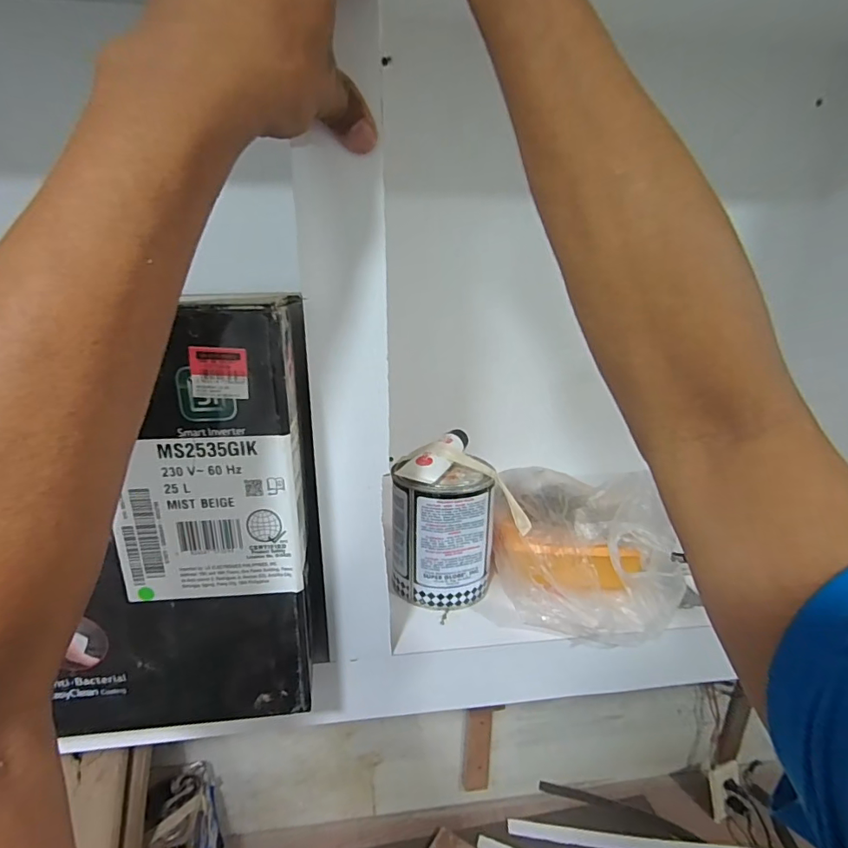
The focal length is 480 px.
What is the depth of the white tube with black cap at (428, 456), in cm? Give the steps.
Edge pixels: (409, 481), (462, 431)
Real span ≈ 7.2 cm
Span in the image = sqrt((462 - 409)^2 + (481 - 431)^2) = 73 px
Depth = focal length * real span / span in the image = 480 * 7.2 / 73 = 47.3 cm
